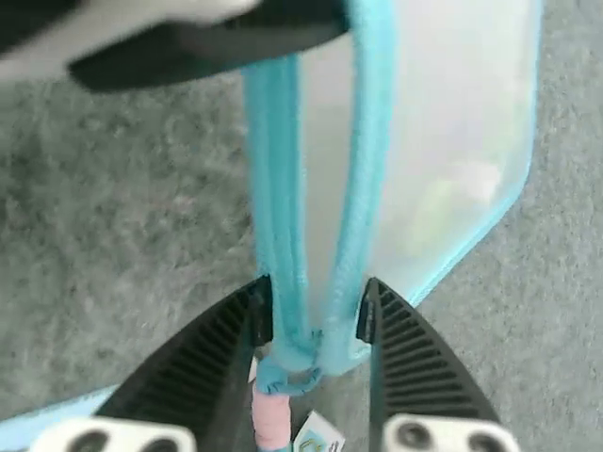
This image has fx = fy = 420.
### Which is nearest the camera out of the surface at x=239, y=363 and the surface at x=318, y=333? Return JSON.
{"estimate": "surface at x=239, y=363"}

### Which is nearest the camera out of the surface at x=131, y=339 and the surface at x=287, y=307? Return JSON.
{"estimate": "surface at x=287, y=307"}

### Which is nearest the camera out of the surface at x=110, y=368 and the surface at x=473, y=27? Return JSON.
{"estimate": "surface at x=110, y=368"}

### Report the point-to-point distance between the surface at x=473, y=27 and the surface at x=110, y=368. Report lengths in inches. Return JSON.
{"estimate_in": 9.8}

